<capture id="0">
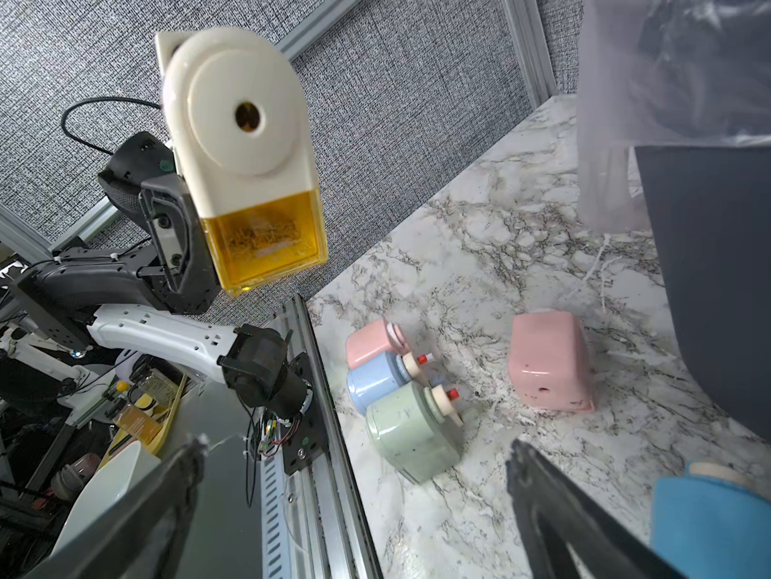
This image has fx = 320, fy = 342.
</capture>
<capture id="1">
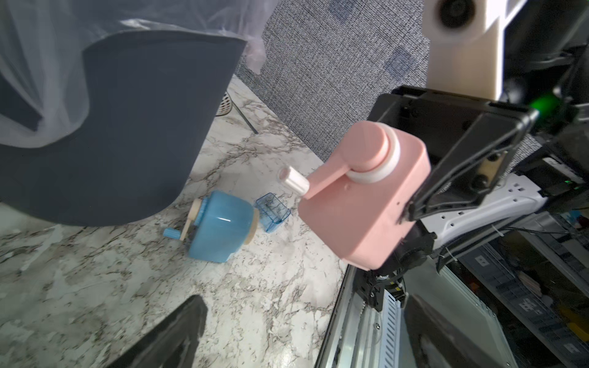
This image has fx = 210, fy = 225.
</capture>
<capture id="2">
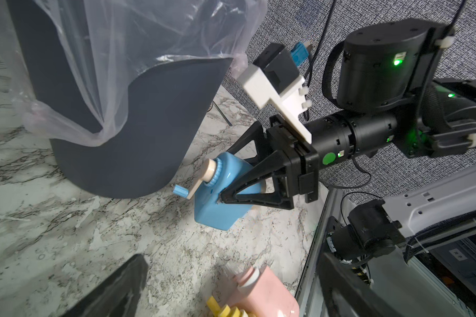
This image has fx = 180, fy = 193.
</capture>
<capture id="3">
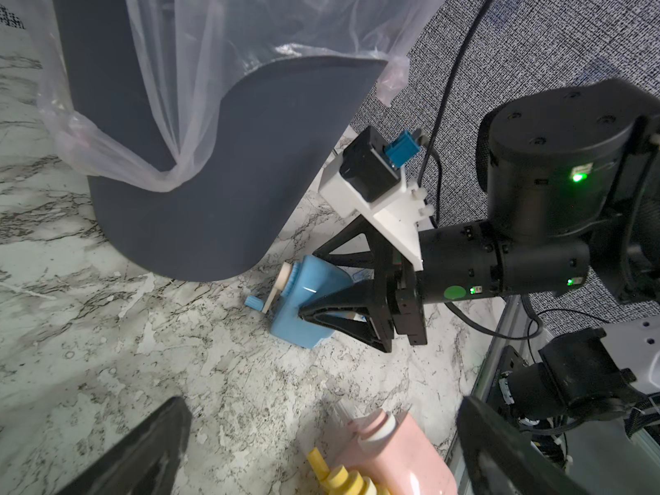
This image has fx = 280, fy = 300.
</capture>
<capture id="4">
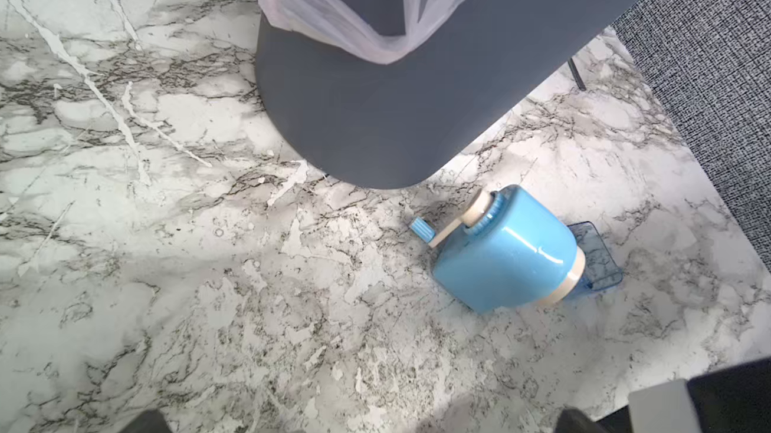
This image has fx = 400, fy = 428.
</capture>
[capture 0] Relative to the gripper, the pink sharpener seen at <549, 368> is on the right.
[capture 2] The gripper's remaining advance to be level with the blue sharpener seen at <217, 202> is 94mm.
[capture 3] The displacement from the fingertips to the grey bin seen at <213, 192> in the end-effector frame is 72mm left, 37mm up and 124mm forward.
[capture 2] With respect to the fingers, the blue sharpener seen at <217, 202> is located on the left.
